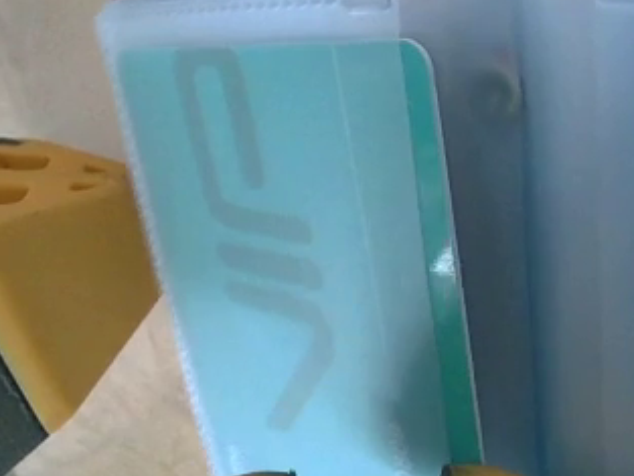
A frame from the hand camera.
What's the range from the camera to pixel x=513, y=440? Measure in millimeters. 93 millimeters.
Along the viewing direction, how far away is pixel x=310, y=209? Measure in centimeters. 9.4 centimeters.
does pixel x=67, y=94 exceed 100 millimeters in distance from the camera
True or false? True.
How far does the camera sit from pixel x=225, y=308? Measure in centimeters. 11.4 centimeters.
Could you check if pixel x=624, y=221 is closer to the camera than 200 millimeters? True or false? True.
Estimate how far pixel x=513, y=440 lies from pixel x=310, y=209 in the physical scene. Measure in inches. 1.4 inches.
